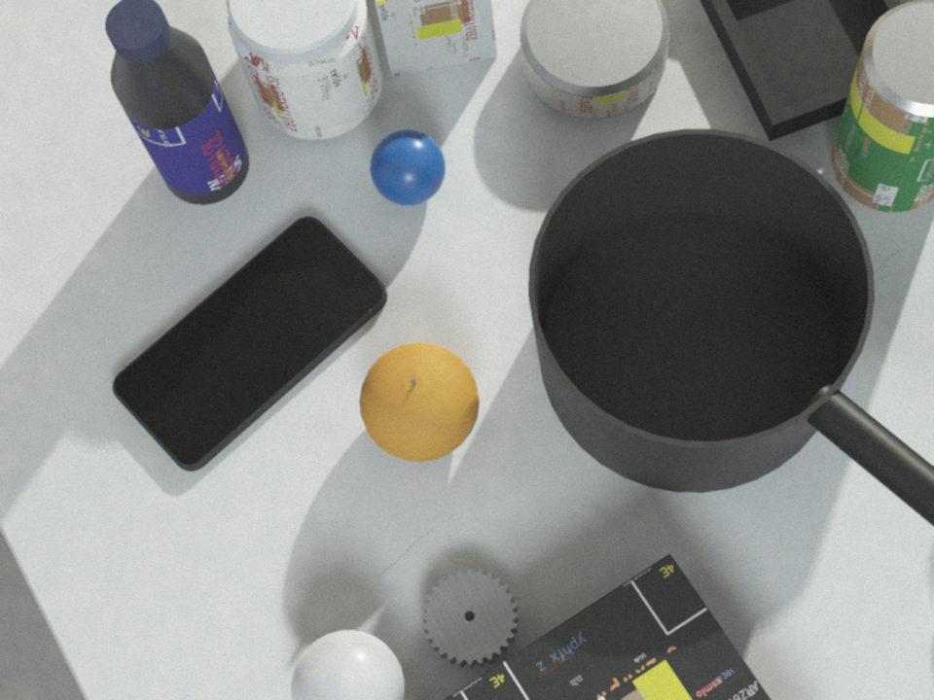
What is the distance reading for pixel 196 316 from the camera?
0.91 m

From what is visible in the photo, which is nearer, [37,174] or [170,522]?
[170,522]

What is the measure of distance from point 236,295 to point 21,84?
20.1cm

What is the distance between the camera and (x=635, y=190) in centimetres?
88.0

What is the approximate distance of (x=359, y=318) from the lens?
90.4 cm

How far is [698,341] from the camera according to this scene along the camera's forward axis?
89.0 centimetres

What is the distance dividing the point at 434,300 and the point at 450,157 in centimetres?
9.0

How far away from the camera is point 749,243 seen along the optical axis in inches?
35.71

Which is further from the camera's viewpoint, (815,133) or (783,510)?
(815,133)

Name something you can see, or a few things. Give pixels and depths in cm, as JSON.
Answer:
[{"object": "ball", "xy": [408, 167], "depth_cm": 89.7}, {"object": "phone", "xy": [249, 342], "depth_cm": 90.4}]

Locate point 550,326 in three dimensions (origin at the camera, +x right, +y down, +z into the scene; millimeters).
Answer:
(46, -13, 899)

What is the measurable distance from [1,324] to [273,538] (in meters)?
0.21

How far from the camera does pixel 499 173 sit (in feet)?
3.07

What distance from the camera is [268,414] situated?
898 millimetres

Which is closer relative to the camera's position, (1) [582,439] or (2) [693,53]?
(1) [582,439]

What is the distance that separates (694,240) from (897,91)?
0.15 meters

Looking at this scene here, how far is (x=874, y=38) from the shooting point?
0.81m

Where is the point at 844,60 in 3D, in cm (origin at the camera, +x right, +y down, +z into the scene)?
(21.8, -16.8, 94.2)
